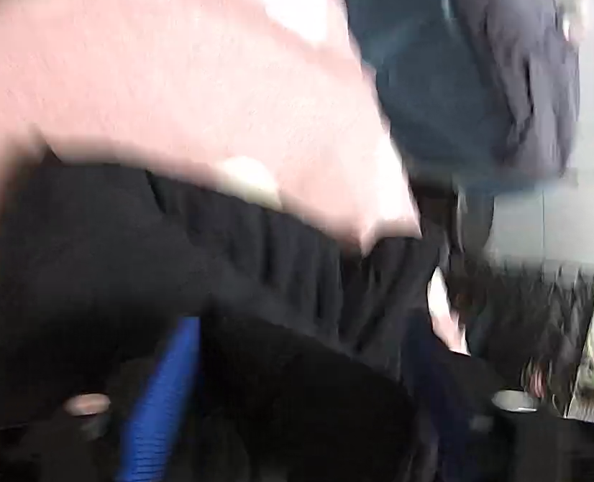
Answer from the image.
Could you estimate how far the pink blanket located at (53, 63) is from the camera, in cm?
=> 16.9 centimetres.
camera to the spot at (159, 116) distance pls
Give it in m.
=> 0.218 metres.
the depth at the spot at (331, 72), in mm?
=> 320 millimetres.
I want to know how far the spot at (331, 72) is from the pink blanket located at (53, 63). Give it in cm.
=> 21.1 centimetres.
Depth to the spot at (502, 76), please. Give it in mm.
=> 697 millimetres.
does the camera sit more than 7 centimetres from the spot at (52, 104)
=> Yes.
